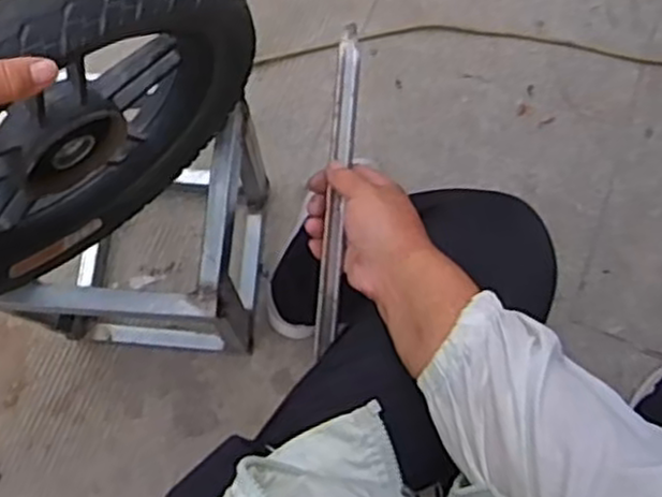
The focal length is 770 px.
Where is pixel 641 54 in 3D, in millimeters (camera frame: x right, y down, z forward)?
(472, -296, 1151)

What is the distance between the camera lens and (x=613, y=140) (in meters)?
1.09

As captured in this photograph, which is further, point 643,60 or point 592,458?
point 643,60

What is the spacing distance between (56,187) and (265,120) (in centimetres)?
50.7

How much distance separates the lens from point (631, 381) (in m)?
1.03

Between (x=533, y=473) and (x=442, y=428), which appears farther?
(x=442, y=428)

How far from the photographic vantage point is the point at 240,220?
1009 millimetres

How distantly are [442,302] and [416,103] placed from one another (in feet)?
2.12

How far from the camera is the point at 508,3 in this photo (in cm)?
113.5

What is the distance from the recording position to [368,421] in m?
0.53

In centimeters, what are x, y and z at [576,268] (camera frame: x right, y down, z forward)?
(33.7, 2.7, 106.0)

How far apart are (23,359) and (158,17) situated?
661 millimetres

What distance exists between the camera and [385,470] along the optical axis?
0.52 metres

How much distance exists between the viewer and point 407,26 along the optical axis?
110.9cm

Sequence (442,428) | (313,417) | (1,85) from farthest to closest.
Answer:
1. (313,417)
2. (442,428)
3. (1,85)

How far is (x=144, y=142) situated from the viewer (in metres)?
0.71

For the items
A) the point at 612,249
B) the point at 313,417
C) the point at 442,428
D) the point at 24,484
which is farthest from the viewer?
the point at 612,249

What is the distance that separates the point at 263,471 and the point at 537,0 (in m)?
0.94

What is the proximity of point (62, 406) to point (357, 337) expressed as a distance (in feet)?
1.88

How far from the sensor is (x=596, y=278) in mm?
1064

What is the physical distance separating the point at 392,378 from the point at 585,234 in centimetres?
63.6

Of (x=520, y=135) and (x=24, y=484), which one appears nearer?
(x=24, y=484)

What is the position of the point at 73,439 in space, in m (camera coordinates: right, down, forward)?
(-0.321, 0.236, 0.985)
